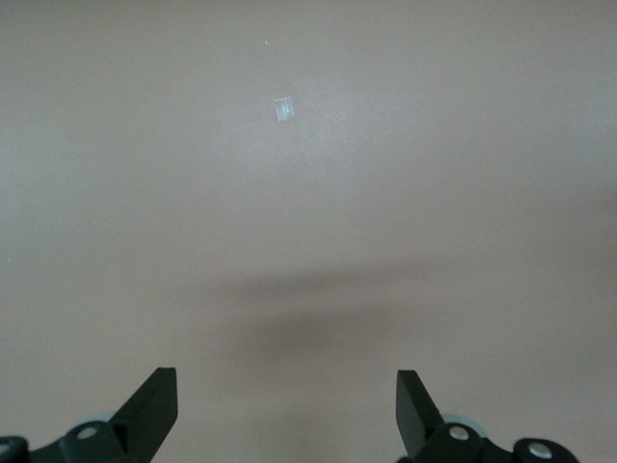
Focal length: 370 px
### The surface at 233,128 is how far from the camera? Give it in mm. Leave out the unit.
533

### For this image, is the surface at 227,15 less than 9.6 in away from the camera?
No.

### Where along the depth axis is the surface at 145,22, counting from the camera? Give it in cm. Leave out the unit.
51.3

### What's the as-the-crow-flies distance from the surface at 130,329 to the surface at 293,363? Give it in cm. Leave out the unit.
26.0

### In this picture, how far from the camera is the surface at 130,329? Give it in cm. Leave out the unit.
58.1

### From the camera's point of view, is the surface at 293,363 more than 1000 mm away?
No.

